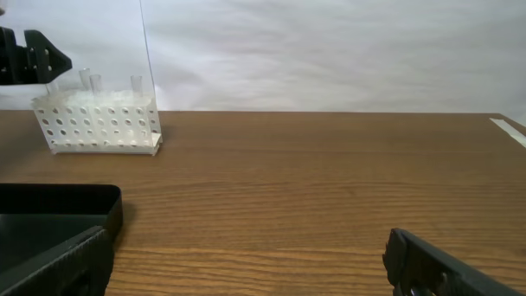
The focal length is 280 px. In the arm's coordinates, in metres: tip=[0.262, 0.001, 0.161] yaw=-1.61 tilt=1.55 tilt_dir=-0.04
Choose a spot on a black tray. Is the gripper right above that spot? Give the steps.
Black tray: at (35, 219)
Going straight down, the gripper lands: below the image
Gap right in the image ~ -0.268 m
Gap up in the image ~ 0.188 m
Image right, in the arm's axes = (cos(yaw), sin(yaw)) = (cos(-1.61), sin(-1.61)) = (-0.039, -0.999)
Image up, in the arm's axes = (-sin(yaw), cos(yaw)) = (0.999, -0.039)
Move = gap right * image right + gap up * image up = -0.268 * (-0.039, -0.999) + 0.188 * (0.999, -0.039) = (0.198, 0.260) m
Goal = tip + move = (0.262, 0.001) + (0.198, 0.260) = (0.460, 0.261) m
Distance to move = sqrt(0.198**2 + 0.260**2) = 0.327 m
Lined up (within 0.02 m)? 0.327 >= 0.02, so no
